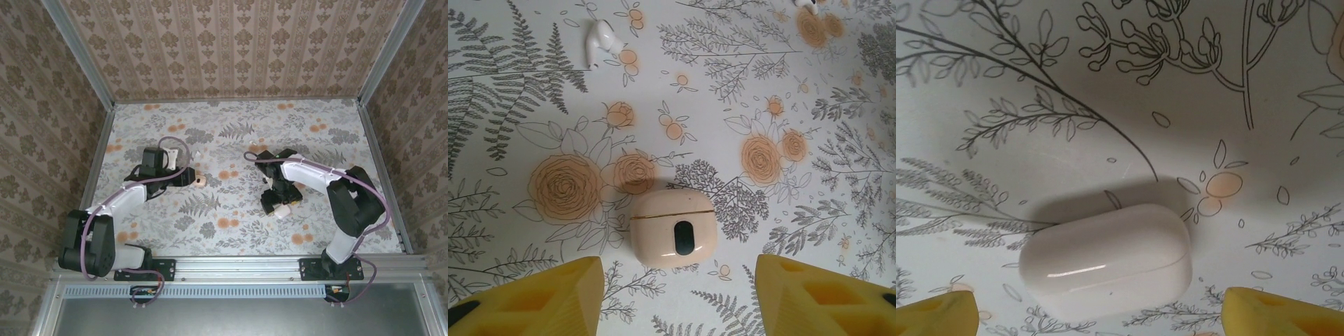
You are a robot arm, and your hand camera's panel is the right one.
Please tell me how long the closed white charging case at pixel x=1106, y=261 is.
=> About 5.8 centimeters
